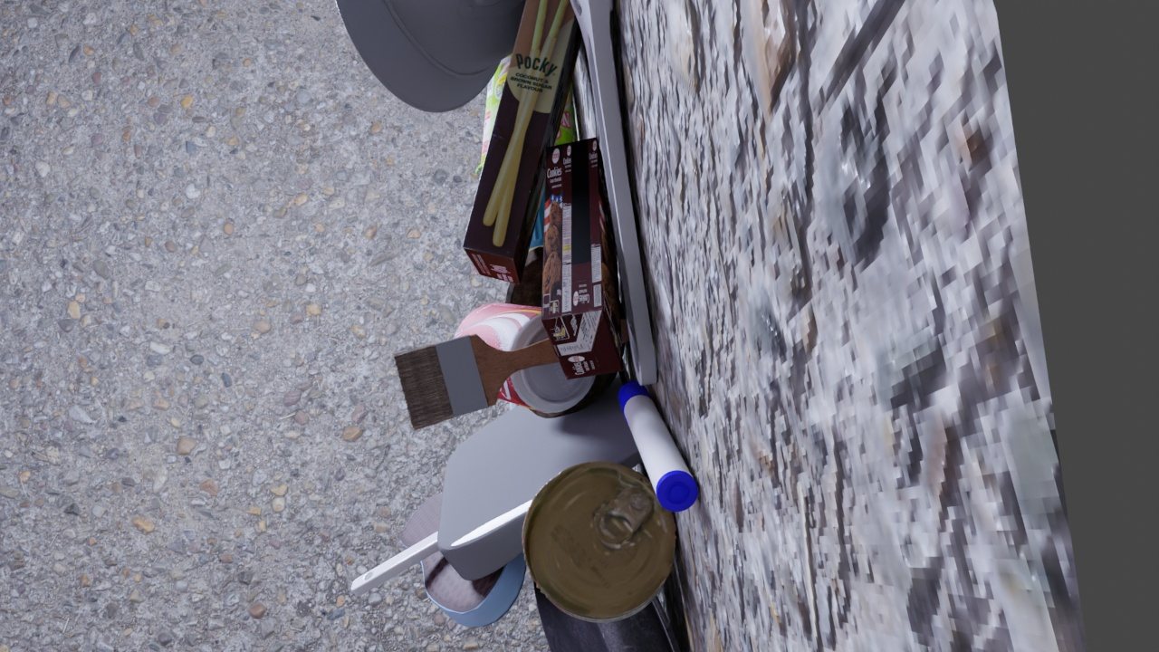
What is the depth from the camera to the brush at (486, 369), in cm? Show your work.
Opposite edges: (403, 393), (611, 333)
Physical span across the view ≈ 12.5 cm
Span in pixels = √((611 − 403)² + (393 − 333)²) = 216 px
Focal length ≈ 830 px
Depth = focal length × physical span / span in pixels = 830 × 12.5 / 216 = 48.0 cm
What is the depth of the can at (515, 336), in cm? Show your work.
Opposite edges: (480, 305), (565, 411)
Physical span across the view ≈ 8.9 cm
Span in pixels = √((565 − 480)² + (411 − 305)²) = 136 px
Depth = focal length × physical span / span in pixels = 830 × 8.9 / 136 = 54.3 cm
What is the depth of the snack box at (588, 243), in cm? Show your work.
Opposite edges: (565, 143), (585, 377)
Physical span across the view ≈ 13.5 cm
Span in pixels = √((585 − 565)² + (377 − 143)²) = 235 px
Depth = focal length × physical span / span in pixels = 830 × 13.5 / 235 = 47.7 cm
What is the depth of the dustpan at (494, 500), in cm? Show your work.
Opposite edges: (350, 590), (619, 383)
Physical span across the view ≈ 24.9 cm
Span in pixels = √((619 − 350)² + (590 − 383)²) = 339 px
Depth = focal length × physical span / span in pixels = 830 × 24.9 / 339 = 61.0 cm
